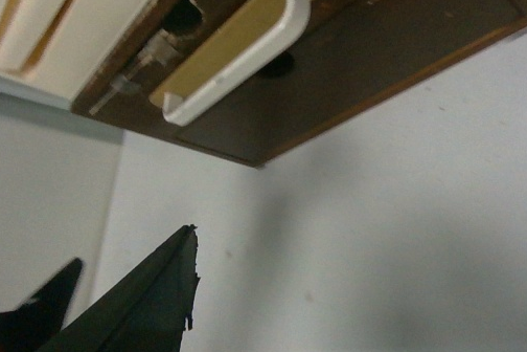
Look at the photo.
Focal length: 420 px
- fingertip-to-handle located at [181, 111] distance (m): 0.247
